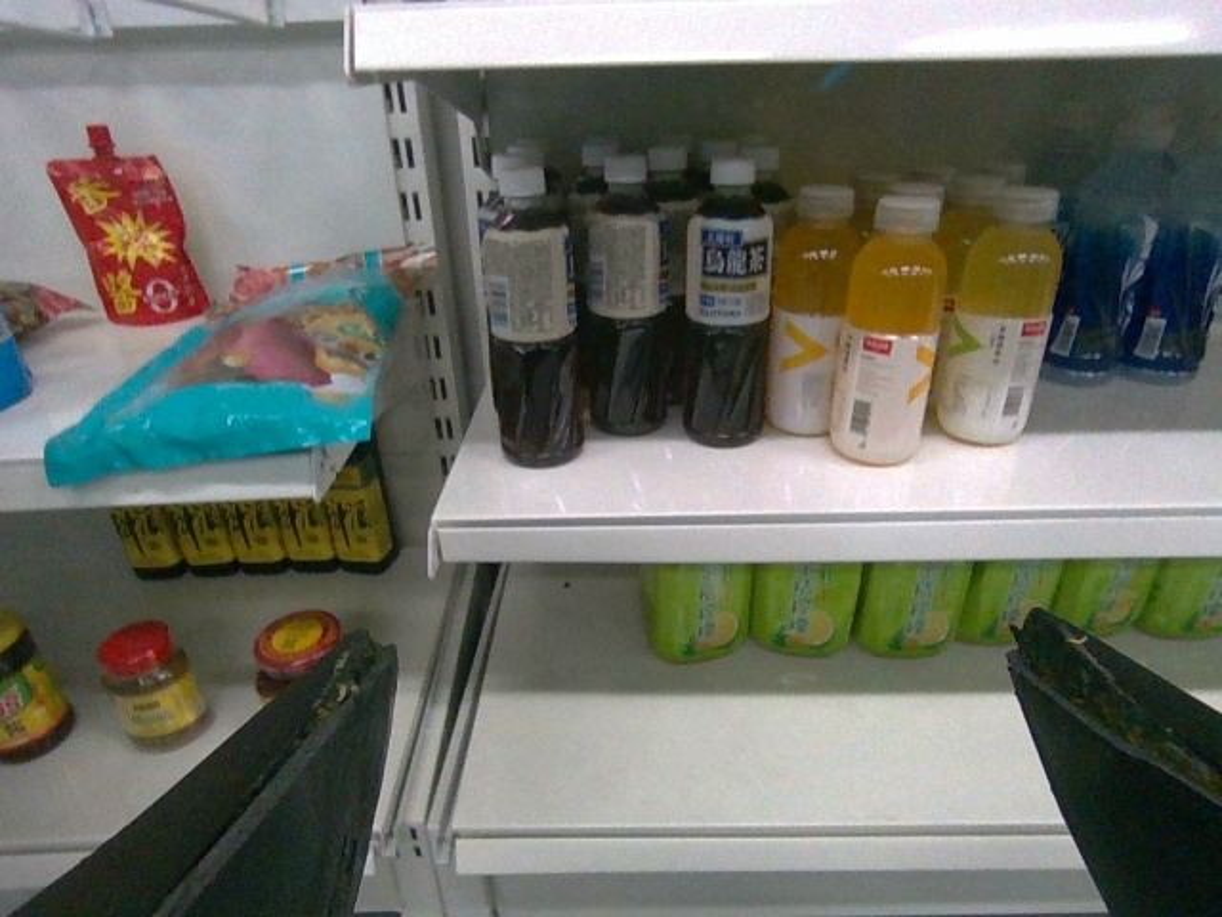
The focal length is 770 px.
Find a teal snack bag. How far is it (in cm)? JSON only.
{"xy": [804, 602], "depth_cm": 73.4}
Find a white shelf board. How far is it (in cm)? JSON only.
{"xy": [617, 759], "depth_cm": 67.6}
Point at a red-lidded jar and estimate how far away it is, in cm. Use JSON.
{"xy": [146, 669], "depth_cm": 64.9}
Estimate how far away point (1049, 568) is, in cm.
72.0
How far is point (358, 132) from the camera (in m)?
0.74
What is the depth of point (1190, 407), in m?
0.66
